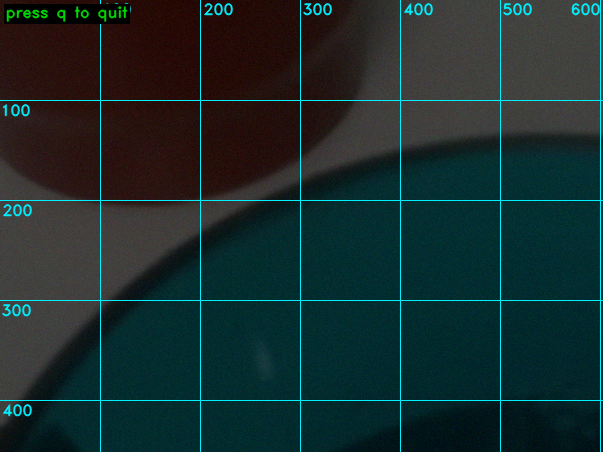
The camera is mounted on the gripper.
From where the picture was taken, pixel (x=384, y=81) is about 25 cm away.
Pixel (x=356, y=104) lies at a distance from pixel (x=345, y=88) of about 1 cm.
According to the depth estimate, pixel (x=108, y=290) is 23 cm from the camera.
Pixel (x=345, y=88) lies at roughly 24 cm from the camera.
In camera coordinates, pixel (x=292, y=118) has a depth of 23 cm.
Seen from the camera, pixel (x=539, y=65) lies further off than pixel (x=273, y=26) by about 4 cm.
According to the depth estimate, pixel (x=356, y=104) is 25 cm from the camera.
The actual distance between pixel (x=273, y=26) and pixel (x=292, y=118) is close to 2 cm.
